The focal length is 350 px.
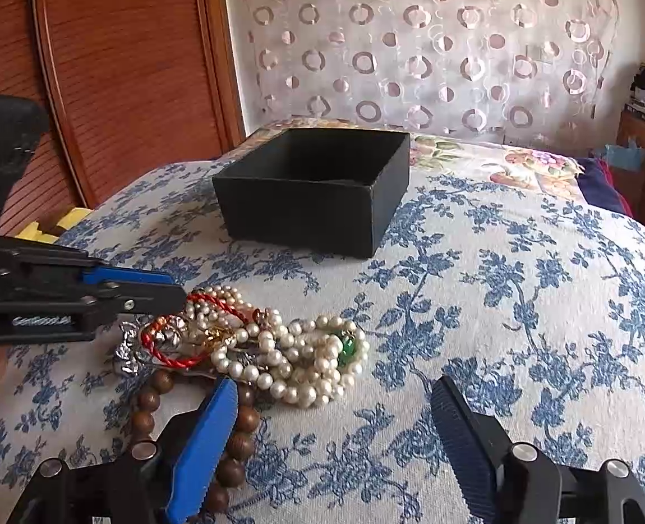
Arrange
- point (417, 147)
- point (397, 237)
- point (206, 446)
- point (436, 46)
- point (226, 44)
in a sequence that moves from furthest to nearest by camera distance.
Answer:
point (226, 44) → point (436, 46) → point (417, 147) → point (397, 237) → point (206, 446)

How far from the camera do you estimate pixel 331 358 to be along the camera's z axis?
0.16 m

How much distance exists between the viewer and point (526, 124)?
1.67 m

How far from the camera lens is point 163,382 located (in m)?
0.16

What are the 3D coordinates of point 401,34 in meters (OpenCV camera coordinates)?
(0.438, -1.331, 1.649)

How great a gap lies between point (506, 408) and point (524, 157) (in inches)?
50.09

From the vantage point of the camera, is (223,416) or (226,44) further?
(226,44)

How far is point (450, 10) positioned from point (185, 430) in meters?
2.15

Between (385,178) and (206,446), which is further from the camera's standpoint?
(385,178)

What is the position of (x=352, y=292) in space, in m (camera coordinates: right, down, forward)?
(0.019, 0.019, 0.218)

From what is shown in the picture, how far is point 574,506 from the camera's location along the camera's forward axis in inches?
1.90

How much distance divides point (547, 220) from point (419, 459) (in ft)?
0.81

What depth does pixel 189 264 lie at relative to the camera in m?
0.26

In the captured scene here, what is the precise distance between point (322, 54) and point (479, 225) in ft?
6.75

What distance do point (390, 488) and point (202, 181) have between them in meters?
0.39

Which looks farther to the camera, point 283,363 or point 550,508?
point 283,363

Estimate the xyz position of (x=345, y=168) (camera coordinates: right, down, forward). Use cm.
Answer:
(2.2, -9.2, 32.9)

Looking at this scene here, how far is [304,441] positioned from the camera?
0.465ft

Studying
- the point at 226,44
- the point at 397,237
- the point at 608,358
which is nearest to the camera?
the point at 608,358

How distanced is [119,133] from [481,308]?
43.17 inches

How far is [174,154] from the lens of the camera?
3.747 feet

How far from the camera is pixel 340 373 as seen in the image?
0.533ft

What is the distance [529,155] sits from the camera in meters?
1.12
